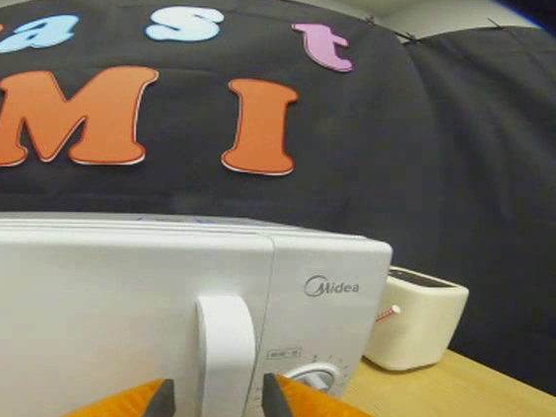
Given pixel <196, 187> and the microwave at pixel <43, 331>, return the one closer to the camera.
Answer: The microwave at pixel <43, 331>.
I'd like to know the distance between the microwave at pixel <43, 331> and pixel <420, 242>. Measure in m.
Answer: About 0.669 m.
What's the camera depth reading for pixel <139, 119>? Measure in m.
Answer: About 0.535 m.
